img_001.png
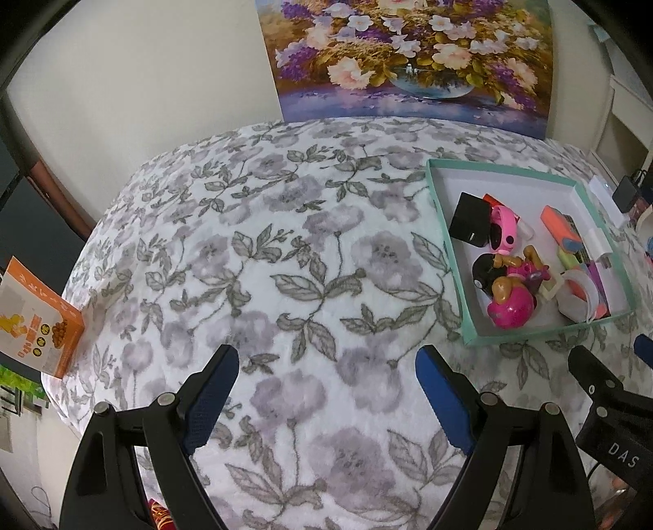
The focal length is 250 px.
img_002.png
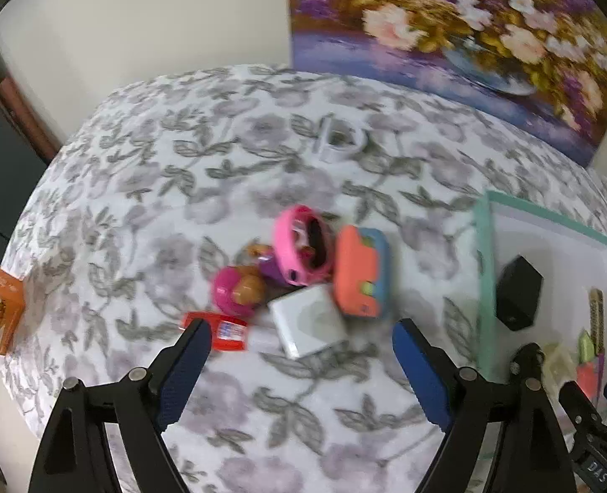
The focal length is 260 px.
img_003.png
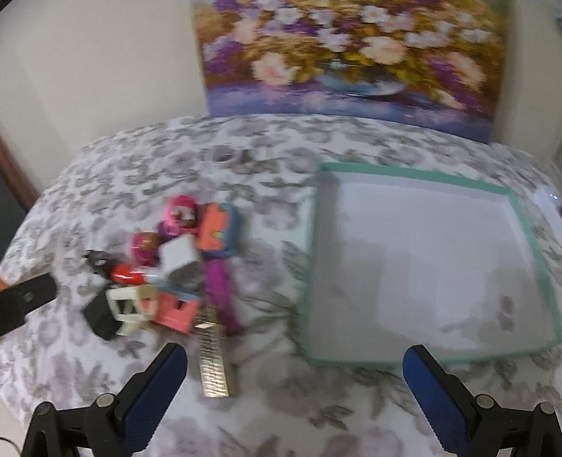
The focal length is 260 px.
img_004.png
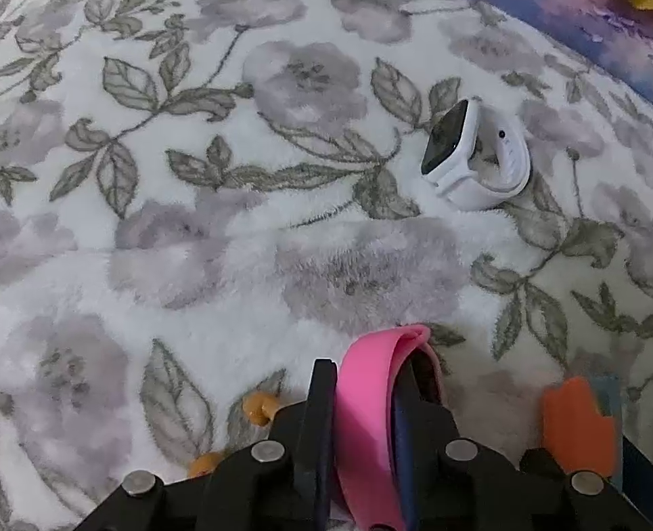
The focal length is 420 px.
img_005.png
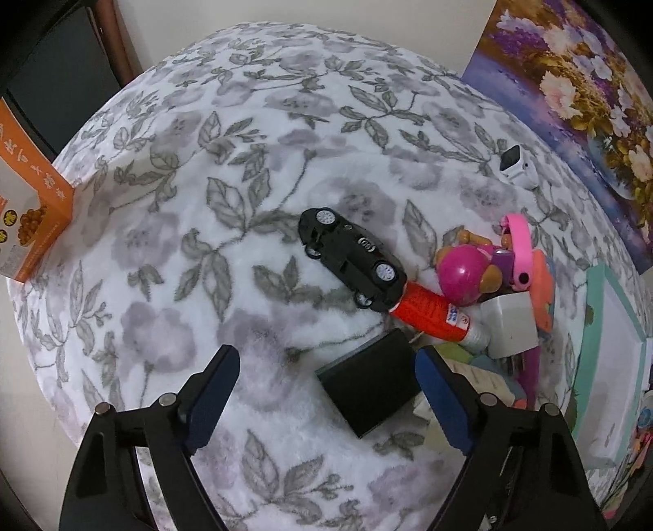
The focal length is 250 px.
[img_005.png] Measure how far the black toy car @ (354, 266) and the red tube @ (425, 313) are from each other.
5.0 centimetres.
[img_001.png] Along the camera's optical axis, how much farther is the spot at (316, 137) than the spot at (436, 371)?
30.8 centimetres.
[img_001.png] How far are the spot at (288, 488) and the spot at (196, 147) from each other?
67.2 centimetres.
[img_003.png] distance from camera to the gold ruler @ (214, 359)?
19.1 centimetres.
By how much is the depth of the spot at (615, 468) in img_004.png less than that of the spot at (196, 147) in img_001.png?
37.2 centimetres.
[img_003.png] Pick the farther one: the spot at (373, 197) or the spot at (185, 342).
The spot at (373, 197).
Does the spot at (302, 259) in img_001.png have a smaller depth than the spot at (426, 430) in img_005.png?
No.
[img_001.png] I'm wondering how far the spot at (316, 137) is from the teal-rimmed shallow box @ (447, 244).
31.0 centimetres.
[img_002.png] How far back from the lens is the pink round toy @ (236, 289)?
16.7 centimetres.
